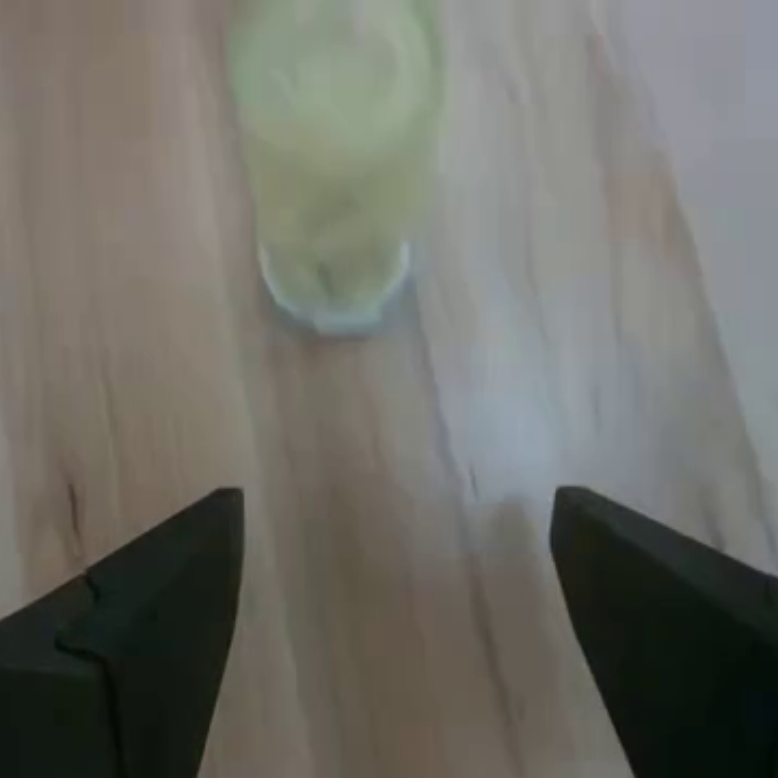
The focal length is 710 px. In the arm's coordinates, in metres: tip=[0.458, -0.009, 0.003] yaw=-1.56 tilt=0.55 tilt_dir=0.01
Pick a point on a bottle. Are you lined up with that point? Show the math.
Bottle: pixel (333, 57)
Going straight down, the gripper lands at: (392, 513)
Gap right in the picture ≈ -0.011 m
Gap up in the picture ≈ 0.046 m
Picture right, in the arm's axes = (cos(yaw), sin(yaw)) = (cos(-1.56), sin(-1.56)) = (0.011, -1.000)
Picture up, in the arm's axes = (-sin(yaw), cos(yaw)) = (1.000, 0.011)
Move = gap right * picture right + gap up * picture up = -0.011 * (0.011, -1.000) + 0.046 * (1.000, 0.011) = (0.046, 0.012) m
Target = tip + move = (0.458, -0.009) + (0.046, 0.012) = (0.504, 0.003) m
Length of the move = sqrt(0.046^2 + 0.012^2) = 0.048 m
Lined up (within 0.02 m)? 0.048 >= 0.02, so no
